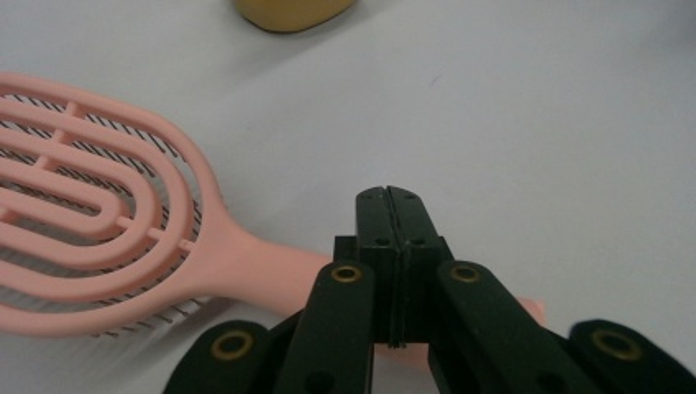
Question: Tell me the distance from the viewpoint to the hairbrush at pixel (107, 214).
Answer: about 10.8 cm

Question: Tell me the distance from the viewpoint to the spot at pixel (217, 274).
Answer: about 11.0 cm

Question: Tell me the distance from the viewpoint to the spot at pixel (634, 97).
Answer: about 20.0 cm

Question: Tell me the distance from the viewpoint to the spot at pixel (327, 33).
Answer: about 20.9 cm

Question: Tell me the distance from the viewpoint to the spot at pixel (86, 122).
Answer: about 11.7 cm

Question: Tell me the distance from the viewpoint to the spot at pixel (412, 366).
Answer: about 10.4 cm

